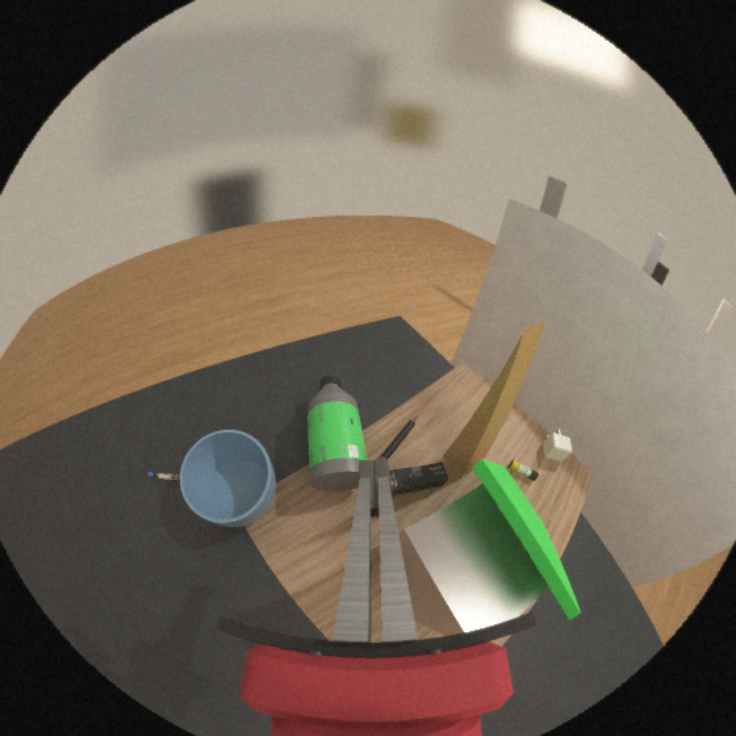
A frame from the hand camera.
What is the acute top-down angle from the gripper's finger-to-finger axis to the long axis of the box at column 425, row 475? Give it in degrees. roughly 9°
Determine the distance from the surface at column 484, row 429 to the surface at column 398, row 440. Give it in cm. roughly 12.1 cm
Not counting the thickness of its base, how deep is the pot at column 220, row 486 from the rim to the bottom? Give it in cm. roughly 5.4 cm
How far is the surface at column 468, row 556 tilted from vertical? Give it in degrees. roughly 90°
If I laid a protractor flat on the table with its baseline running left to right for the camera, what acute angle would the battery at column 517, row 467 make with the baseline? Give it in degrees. roughly 33°
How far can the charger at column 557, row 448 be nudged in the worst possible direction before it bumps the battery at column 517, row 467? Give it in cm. roughly 4.4 cm
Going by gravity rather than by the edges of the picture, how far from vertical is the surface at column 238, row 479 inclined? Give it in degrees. roughly 90°
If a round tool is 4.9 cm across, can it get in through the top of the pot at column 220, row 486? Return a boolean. true
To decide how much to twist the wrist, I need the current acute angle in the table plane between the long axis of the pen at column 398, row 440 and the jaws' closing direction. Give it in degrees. roughly 52°
